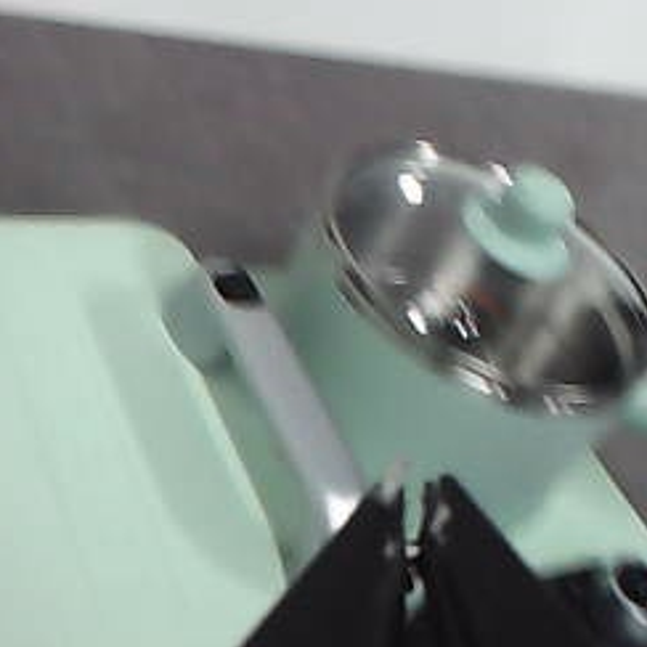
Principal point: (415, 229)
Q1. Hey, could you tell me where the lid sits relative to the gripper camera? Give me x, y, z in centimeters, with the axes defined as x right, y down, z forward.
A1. 2.5, 1.3, 49.1

